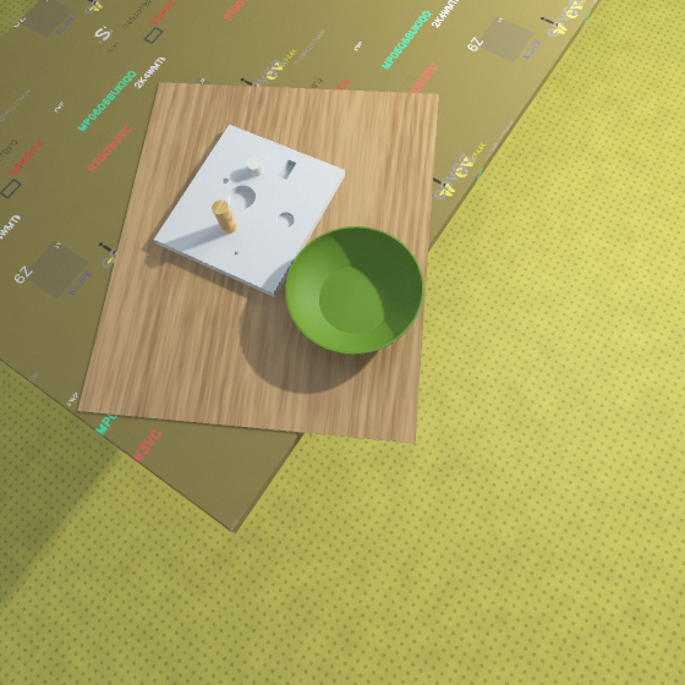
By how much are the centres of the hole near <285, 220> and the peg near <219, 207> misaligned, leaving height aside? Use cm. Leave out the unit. 7.2
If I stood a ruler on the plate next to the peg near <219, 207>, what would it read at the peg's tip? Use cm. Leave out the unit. 4.8
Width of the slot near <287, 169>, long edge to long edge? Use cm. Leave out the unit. 1.3
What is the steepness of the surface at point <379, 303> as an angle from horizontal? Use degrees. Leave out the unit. 0
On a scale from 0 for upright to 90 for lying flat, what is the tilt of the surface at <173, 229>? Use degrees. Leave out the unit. 90
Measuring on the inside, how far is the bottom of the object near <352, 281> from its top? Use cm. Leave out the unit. 3.4
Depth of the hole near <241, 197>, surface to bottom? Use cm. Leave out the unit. 1.0
